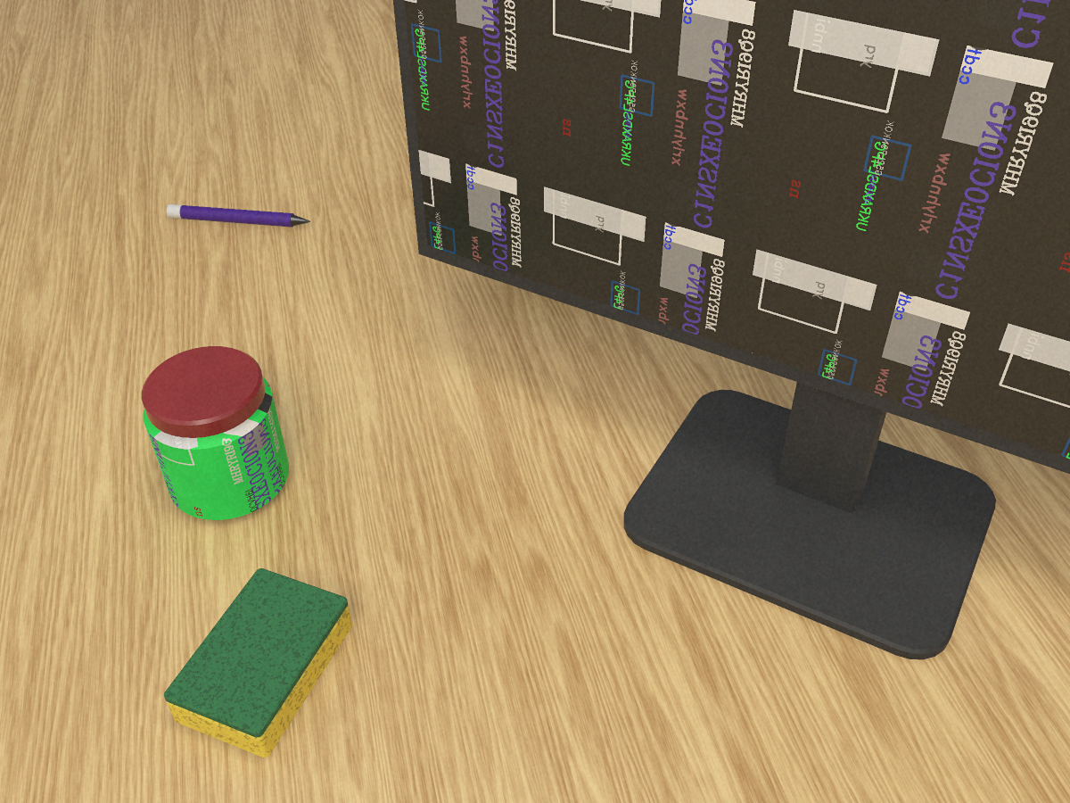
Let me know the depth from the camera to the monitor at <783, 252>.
61.8 cm.
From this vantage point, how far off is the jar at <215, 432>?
68.7 cm.
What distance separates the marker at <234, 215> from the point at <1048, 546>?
73.7 cm.
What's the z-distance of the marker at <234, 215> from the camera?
100.4 cm.
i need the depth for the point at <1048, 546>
71.8 cm.
